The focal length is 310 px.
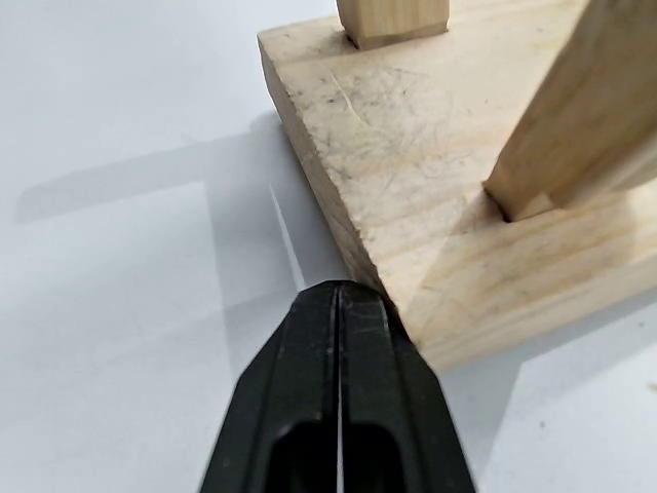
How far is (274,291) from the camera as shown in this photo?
0.111 meters

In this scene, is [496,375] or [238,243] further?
[238,243]

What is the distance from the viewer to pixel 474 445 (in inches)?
3.47

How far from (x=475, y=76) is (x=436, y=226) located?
0.069 meters

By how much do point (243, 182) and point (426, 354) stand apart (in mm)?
109

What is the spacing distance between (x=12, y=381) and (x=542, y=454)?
0.535ft

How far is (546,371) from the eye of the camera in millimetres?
97

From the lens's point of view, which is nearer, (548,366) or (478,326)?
(478,326)

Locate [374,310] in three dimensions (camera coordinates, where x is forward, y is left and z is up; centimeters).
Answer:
(7.1, -0.9, -1.0)

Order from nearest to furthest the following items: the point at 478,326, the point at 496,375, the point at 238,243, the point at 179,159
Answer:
the point at 478,326 < the point at 496,375 < the point at 238,243 < the point at 179,159

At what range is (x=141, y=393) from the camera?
9.6 cm

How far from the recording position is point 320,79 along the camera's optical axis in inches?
4.44

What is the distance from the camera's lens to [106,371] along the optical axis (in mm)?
100

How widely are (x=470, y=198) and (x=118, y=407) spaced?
120 millimetres

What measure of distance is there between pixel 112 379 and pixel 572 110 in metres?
0.142

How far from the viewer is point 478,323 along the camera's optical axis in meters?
0.070

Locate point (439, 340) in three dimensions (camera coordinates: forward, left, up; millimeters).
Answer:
(70, -23, -16)

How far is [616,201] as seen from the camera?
0.083 metres

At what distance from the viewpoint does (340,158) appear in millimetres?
93

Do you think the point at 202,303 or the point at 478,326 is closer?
the point at 478,326

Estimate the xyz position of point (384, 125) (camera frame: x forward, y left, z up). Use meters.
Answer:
(0.099, -0.016, 0.045)

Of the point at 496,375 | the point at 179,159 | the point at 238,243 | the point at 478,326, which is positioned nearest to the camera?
the point at 478,326
